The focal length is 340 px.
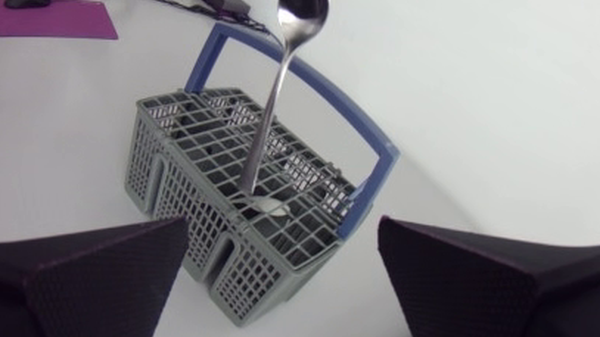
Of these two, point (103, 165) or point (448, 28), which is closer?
point (103, 165)

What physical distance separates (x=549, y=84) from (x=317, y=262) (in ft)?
2.101

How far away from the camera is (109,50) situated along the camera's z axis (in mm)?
553

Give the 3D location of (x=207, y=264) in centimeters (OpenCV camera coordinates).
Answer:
(-8.3, 8.9, 29.0)

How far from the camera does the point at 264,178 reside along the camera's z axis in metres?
0.301

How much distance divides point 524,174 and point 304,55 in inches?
28.23

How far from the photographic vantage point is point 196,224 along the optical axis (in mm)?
288

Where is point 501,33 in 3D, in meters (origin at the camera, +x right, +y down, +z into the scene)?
(0.451, -0.287, 0.600)

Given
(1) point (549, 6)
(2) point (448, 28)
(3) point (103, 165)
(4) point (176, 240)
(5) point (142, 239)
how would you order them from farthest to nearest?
(2) point (448, 28)
(1) point (549, 6)
(3) point (103, 165)
(4) point (176, 240)
(5) point (142, 239)

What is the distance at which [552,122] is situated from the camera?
1.829 ft

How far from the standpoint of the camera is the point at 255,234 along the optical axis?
241mm

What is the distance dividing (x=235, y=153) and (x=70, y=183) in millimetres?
203

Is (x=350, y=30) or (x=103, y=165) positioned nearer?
(x=103, y=165)

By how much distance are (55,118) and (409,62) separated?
75.6 centimetres

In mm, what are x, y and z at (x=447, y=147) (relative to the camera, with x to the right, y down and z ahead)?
(349, -44, 739)

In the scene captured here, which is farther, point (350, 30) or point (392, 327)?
point (350, 30)

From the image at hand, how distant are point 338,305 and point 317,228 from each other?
0.152 metres

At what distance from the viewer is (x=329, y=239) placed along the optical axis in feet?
0.903

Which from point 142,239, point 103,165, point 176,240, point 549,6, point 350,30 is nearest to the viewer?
point 142,239

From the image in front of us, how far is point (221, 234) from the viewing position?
0.863 ft

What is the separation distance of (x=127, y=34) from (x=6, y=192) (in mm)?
504

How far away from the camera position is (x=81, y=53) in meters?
0.502

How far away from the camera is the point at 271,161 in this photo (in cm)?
31.8
